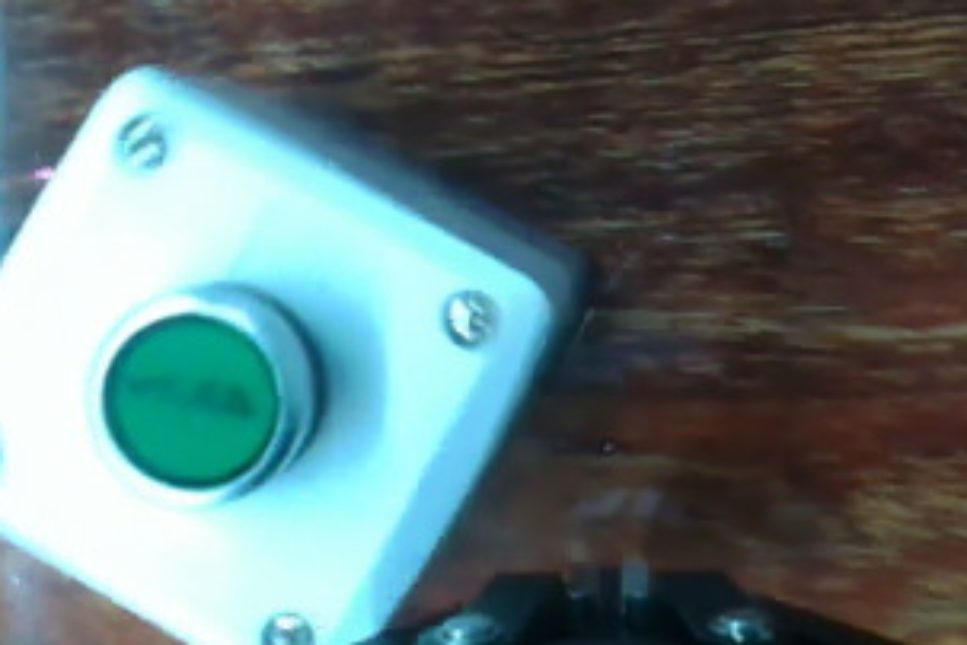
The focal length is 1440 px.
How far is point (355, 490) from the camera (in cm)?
20.5
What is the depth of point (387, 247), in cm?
20.5
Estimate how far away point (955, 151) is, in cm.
27.3
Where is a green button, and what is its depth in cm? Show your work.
Position in the image: (193, 400)
Edges: (106, 403), (279, 403)
Size in pixels = 279 - 106 = 173 px
Actual size ≈ 2.3 cm
Depth = focal length × actual size / size in pixels = 1440 × 2.3 / 173 = 19.1 cm
